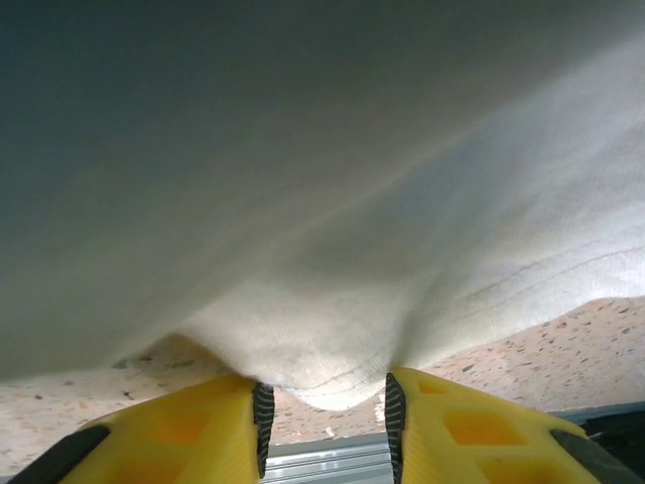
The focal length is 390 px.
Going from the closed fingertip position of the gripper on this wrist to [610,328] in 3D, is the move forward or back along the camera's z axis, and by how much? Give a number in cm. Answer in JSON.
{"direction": "forward", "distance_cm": 3.0}

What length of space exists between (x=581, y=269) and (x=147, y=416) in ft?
0.299

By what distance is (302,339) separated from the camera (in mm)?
79

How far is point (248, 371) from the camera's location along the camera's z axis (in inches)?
3.28

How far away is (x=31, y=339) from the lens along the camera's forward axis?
60 mm

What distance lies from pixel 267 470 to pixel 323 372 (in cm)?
11.2

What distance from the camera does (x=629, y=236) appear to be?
0.251ft

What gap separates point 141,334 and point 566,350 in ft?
0.437

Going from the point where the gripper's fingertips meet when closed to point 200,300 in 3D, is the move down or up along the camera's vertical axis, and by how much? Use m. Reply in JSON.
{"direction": "up", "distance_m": 0.024}

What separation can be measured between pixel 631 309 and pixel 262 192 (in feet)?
0.390

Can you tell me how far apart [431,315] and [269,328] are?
0.036 metres

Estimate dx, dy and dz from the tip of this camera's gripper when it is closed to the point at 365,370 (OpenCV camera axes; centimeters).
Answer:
(0.9, -0.3, 0.3)

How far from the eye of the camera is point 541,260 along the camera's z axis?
0.264 feet

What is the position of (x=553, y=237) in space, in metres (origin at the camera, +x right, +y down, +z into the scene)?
(0.044, -0.001, 0.074)

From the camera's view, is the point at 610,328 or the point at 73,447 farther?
the point at 610,328

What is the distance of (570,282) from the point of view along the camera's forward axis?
0.288 feet

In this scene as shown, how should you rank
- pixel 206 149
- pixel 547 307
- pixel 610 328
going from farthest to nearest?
pixel 610 328 > pixel 547 307 > pixel 206 149

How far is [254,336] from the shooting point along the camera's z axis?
0.075m

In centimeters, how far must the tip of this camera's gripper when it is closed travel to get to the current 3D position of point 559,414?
22.2

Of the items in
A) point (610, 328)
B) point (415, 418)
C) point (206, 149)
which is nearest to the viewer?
point (206, 149)

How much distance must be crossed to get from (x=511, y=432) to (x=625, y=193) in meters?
0.043

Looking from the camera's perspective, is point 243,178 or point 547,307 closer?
point 243,178

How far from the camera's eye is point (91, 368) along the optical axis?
0.071m

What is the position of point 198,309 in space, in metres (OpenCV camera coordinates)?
(-0.021, 0.011, 0.066)

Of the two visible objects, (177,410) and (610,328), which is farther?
(610,328)

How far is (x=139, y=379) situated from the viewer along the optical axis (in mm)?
79

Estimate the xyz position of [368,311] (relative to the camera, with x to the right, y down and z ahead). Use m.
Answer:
(0.009, 0.014, 0.078)
